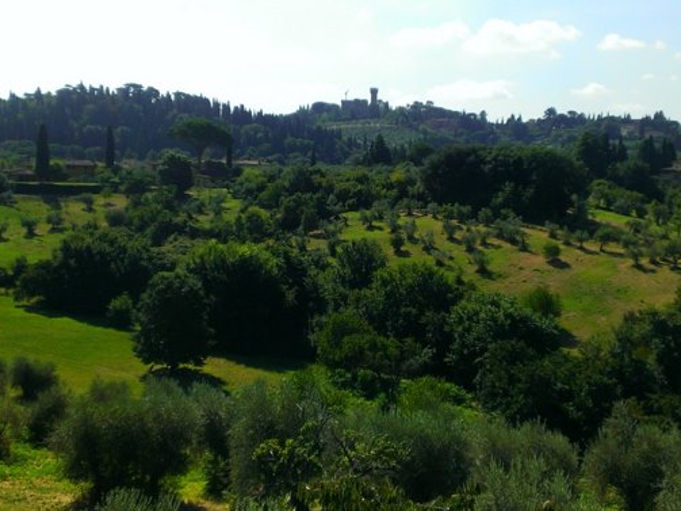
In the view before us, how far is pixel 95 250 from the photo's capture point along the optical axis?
53.9 meters

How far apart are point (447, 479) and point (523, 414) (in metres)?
12.5

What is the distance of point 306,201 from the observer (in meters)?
72.5

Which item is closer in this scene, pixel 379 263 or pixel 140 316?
pixel 140 316

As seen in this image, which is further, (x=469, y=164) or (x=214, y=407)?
(x=469, y=164)

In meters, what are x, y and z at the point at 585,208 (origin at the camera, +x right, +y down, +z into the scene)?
(25.25, -4.90, 74.19)

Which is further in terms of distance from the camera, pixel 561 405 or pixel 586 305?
pixel 586 305

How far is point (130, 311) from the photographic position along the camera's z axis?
49326mm

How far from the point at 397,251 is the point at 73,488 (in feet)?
135

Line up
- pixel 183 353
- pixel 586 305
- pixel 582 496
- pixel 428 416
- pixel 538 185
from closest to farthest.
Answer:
pixel 582 496 → pixel 428 416 → pixel 183 353 → pixel 586 305 → pixel 538 185

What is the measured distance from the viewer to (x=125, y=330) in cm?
4909

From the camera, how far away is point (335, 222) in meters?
69.3

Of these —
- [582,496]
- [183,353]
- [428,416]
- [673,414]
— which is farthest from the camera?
[183,353]

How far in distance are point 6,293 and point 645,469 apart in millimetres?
49090

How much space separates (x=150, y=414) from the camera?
61.6 ft

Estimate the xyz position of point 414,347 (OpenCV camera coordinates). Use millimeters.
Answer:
(4047, 4990, 39453)

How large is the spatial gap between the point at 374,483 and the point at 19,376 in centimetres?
2563

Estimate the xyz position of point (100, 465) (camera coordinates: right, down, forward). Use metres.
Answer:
(-5.93, 5.19, 18.16)

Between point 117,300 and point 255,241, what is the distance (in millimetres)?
16019

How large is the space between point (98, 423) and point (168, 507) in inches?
285

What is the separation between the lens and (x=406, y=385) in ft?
111

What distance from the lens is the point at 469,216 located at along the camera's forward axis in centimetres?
6979

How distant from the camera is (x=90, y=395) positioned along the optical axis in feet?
74.7
